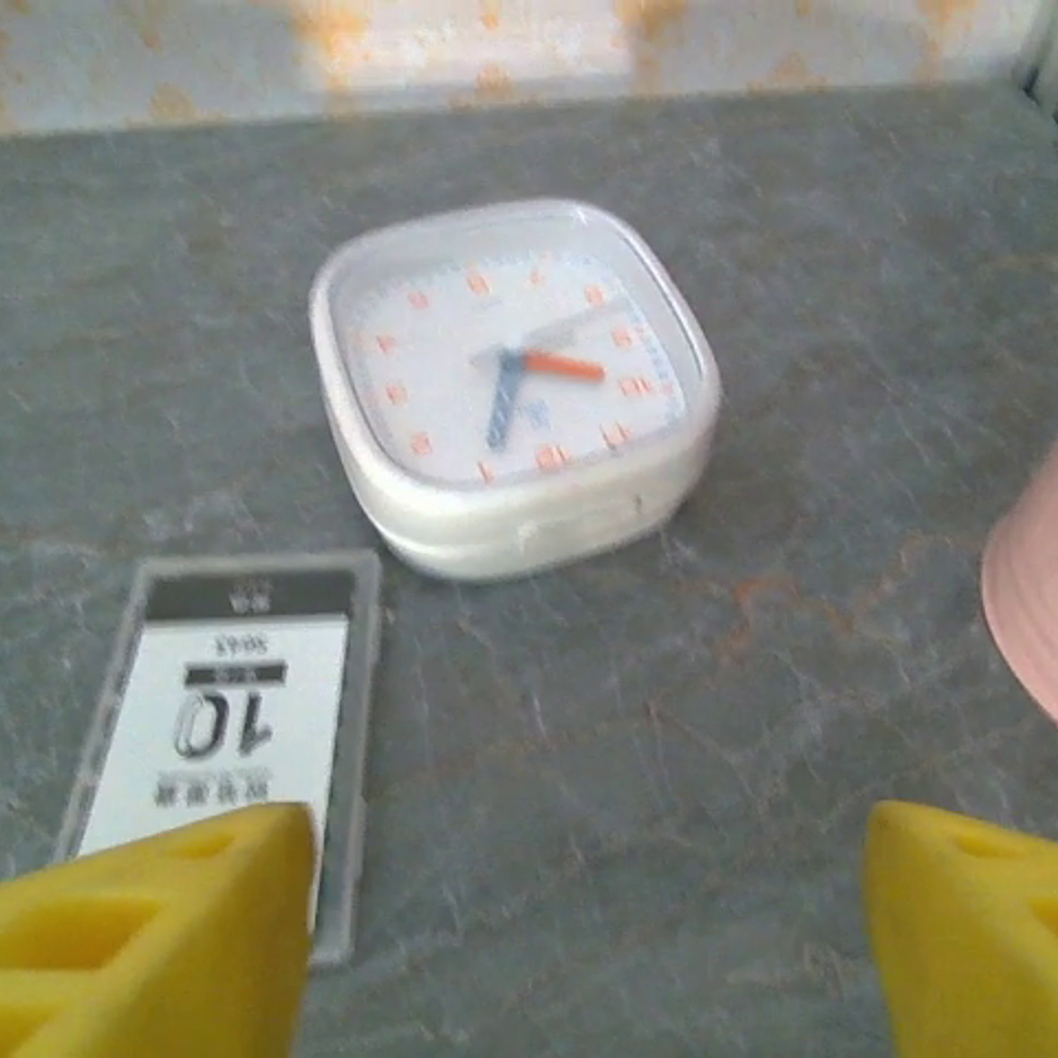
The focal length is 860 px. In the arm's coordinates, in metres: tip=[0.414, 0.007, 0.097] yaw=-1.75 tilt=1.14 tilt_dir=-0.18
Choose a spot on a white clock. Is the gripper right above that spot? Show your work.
White clock: pixel (516, 375)
Going straight down, the gripper lands at: (584, 1000)
Error right in the image ≈ -0.017 m
Error up in the image ≈ 0.129 m
Image right, in the arm's axes = (cos(yaw), sin(yaw)) = (cos(-1.75), sin(-1.75)) = (-0.178, -0.984)
Image up, in the arm's axes = (-sin(yaw), cos(yaw)) = (0.984, -0.178)
Move = error right · image right + error up · image up = -0.017 · (-0.178, -0.984) + 0.129 · (0.984, -0.178) = (0.130, -0.006) m
Goal = tip + move = (0.414, 0.007) + (0.130, -0.006) = (0.544, 0.001) m
Length of the move = √(0.130² + (-0.006)²) = 0.130 m
Lined up (within 0.02 m)? 0.130 ≥ 0.02, so no
